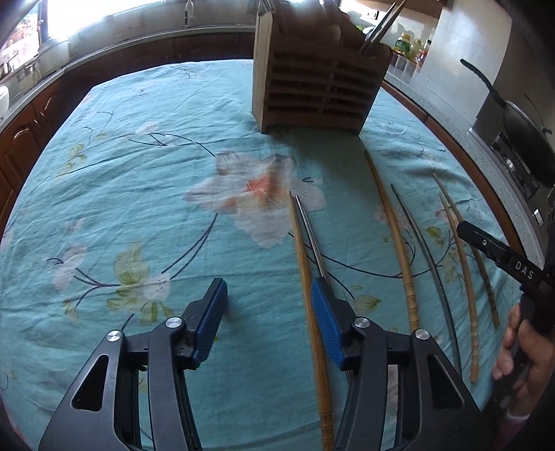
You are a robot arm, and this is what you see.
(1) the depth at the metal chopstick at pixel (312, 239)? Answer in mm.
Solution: roughly 153 mm
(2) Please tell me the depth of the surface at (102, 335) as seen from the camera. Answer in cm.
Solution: roughly 9.4 cm
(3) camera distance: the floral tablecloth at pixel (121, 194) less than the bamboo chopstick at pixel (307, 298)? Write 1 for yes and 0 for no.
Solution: 0
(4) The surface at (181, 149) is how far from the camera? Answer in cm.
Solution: roughly 19.2 cm
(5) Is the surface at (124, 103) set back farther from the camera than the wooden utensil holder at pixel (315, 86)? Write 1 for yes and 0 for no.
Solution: 1
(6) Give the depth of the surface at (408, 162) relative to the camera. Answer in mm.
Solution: roughly 240 mm
